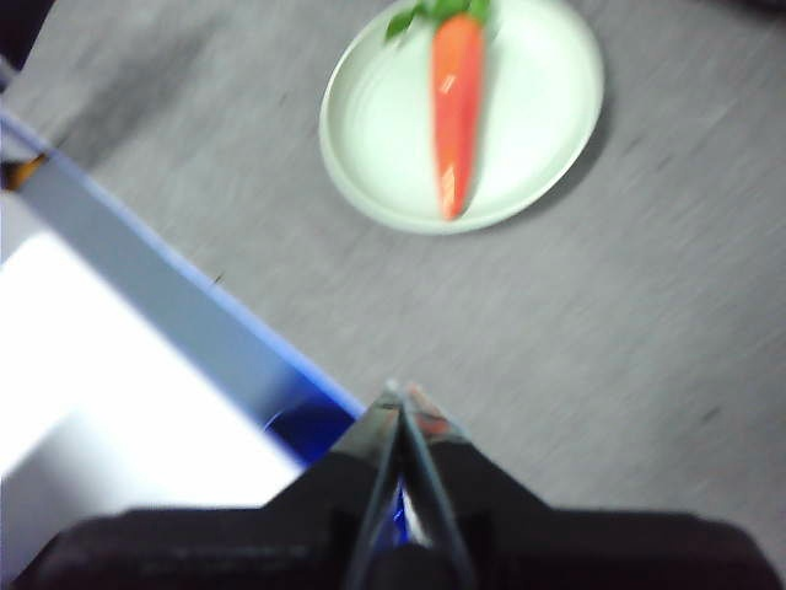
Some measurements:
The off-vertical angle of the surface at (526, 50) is 67°.
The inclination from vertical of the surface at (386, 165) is 89°.
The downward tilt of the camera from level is 67°.
